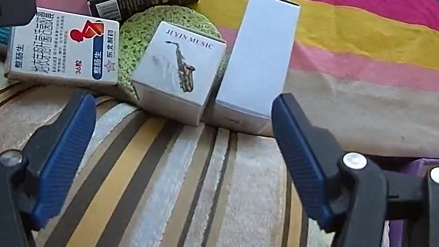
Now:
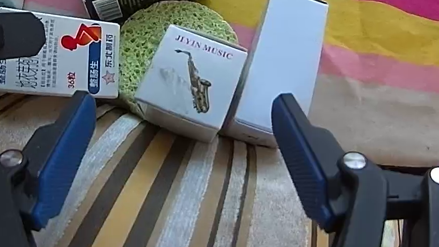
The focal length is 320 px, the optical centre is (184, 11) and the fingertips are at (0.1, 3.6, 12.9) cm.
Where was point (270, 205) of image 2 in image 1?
[247, 178]
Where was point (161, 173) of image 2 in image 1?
[152, 148]
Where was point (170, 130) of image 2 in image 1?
[161, 114]
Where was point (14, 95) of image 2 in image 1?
[27, 83]
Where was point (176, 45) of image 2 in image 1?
[166, 37]
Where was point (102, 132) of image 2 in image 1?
[101, 115]
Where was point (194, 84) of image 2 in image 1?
[181, 68]
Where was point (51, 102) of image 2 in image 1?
[60, 89]
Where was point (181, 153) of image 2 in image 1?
[171, 133]
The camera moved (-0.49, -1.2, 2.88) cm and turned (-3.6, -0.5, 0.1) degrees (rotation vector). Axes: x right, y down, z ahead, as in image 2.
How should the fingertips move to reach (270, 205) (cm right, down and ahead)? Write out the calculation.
Match in image 1: (247, 178)
Lens distortion: too large to triangulate
Estimated depth ≈ 11.9 cm
Right of the camera ≈ 3.8 cm
Down from the camera ≈ 8.6 cm
Offset = (right, down, depth) - fingertips = (3.8, 8.6, 11.9) - (0.1, 3.6, 12.9) = (3.7, 5.0, -1.0) cm
Between the fingers? no
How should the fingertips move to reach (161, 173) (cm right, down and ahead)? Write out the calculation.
Match in image 1: (152, 148)
Lens distortion: too large to triangulate
Estimated depth ≈ 13.1 cm
Right of the camera ≈ -1.1 cm
Down from the camera ≈ 7.3 cm
Offset = (right, down, depth) - fingertips = (-1.1, 7.3, 13.1) - (0.1, 3.6, 12.9) = (-1.2, 3.7, 0.2) cm
Between the fingers? no
